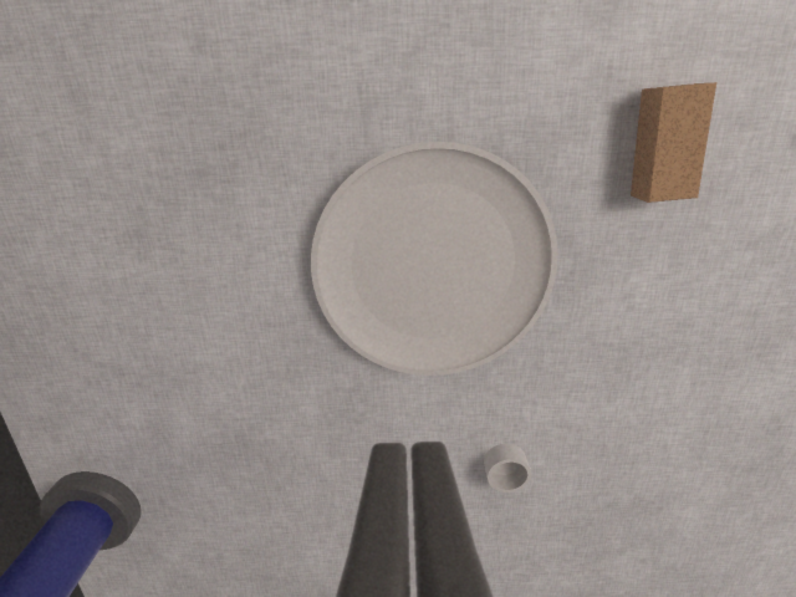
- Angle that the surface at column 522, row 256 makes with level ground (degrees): 13
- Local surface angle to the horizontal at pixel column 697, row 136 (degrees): 0
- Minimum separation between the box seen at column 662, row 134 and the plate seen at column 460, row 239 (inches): 2.5
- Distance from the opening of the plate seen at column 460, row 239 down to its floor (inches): 0.4
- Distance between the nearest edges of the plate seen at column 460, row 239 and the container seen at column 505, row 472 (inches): 3.9
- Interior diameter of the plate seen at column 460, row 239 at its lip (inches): 7.2
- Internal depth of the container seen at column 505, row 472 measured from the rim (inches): 0.7
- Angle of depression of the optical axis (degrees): 67
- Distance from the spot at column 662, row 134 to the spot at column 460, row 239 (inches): 6.0
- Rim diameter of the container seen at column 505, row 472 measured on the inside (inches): 1.3
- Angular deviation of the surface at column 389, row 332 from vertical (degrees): 80
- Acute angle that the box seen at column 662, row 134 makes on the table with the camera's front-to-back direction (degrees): 5
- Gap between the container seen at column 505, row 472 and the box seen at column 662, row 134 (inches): 9.8
